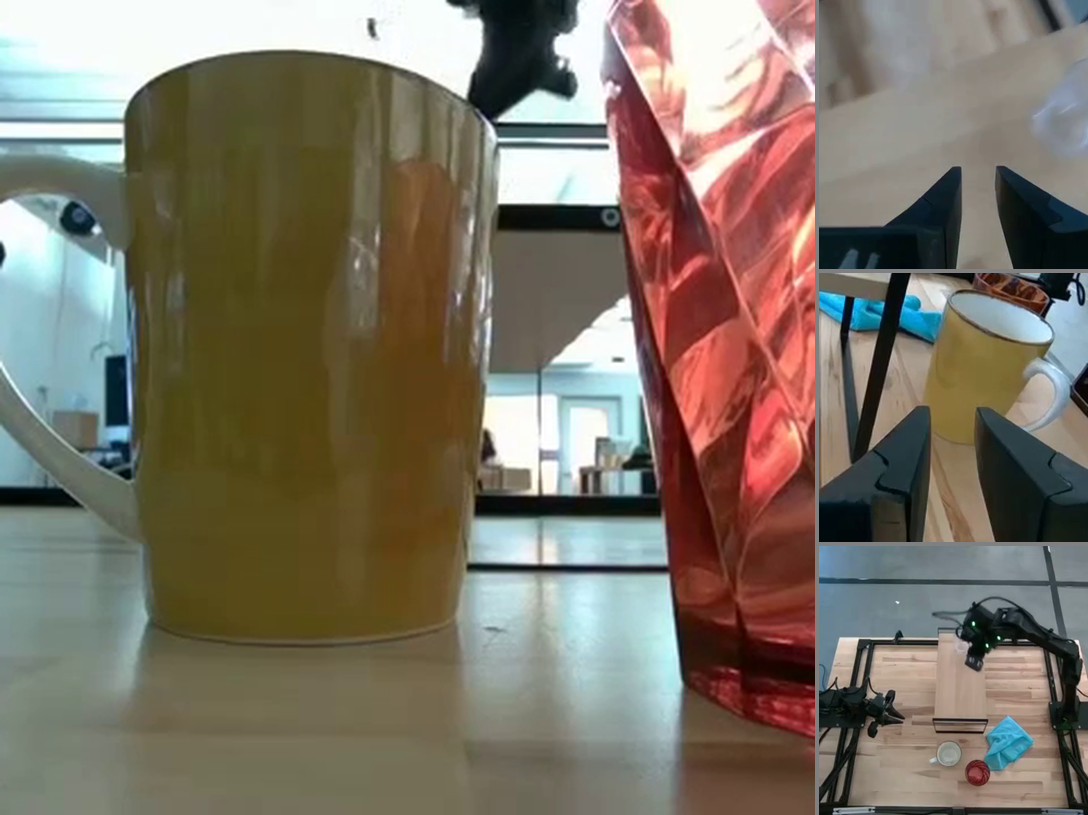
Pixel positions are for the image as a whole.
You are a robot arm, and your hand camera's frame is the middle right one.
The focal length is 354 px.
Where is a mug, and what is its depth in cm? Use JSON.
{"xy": [989, 371], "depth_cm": 27.8}
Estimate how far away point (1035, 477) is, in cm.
6.4
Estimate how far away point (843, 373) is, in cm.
36.6
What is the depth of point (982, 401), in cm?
29.5
